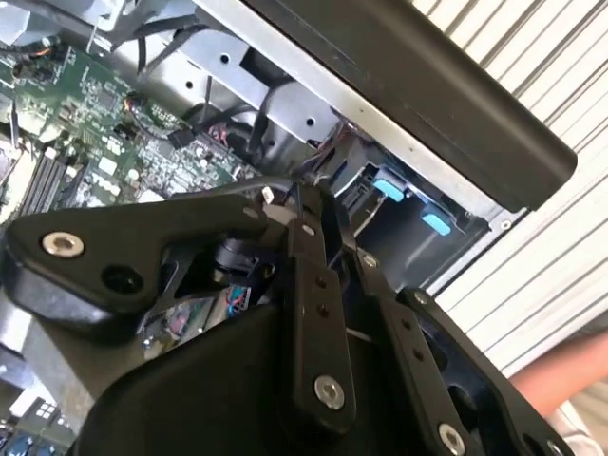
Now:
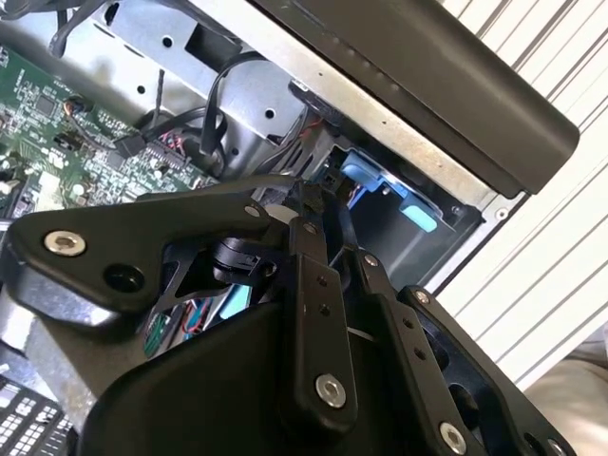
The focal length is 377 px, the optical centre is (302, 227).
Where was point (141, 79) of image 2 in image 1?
[190, 76]
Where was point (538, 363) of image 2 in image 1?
[538, 343]
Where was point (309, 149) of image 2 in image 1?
[342, 154]
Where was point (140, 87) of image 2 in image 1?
[188, 83]
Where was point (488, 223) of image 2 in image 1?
[494, 232]
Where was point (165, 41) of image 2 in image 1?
[223, 58]
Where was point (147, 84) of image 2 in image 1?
[195, 80]
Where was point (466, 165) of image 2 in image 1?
[478, 185]
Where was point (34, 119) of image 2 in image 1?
[96, 110]
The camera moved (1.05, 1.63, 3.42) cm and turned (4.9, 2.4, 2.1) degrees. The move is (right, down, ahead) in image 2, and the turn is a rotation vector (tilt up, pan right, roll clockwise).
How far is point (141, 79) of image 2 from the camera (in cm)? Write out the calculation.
In image 1: (190, 76)
Lens distortion: small
With the camera's turn undone = (190, 76) rotated by (-4.9, -2.4, -2.1) degrees = (171, 115)
Disparity in y = 115 - 79 = 36 px
Pixels from centre = 115 - 227 = -112 px
Depth = (focal length · move down - pixels from centre · move ahead) / disparity = (377 · 1.63 - (-112) · 3.42) / 36 = (614.51 - (-383.04)) / 36 = 997.55 / 36 = 27.7 cm
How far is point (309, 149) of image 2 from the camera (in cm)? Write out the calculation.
In image 1: (342, 154)
Lens distortion: small
With the camera's turn undone = (342, 154) rotated by (-4.9, -2.4, -2.1) degrees = (324, 186)
Disparity in y = 186 - 149 = 37 px
Pixels from centre = 186 - 227 = -41 px
Depth = (focal length · move down - pixels from centre · move ahead) / disparity = (377 · 1.63 - (-41) · 3.42) / 37 = (614.51 - (-140.22)) / 37 = 754.73 / 37 = 20.4 cm
